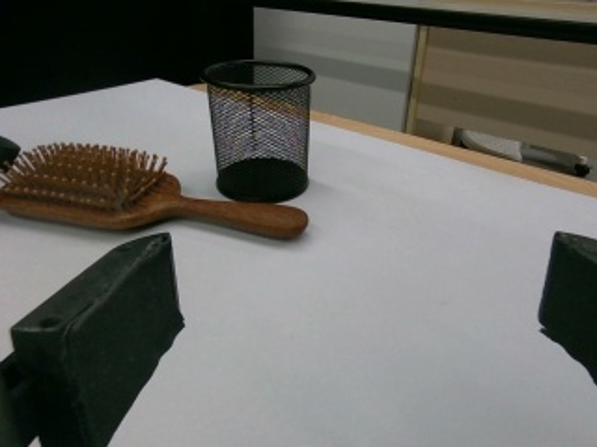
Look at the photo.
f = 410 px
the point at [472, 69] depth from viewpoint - 1316 mm.
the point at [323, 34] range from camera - 1562 mm.
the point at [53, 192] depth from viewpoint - 304 mm.
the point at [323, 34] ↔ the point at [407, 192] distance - 1390 mm.
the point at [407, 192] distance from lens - 364 mm.
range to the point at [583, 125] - 1185 mm.
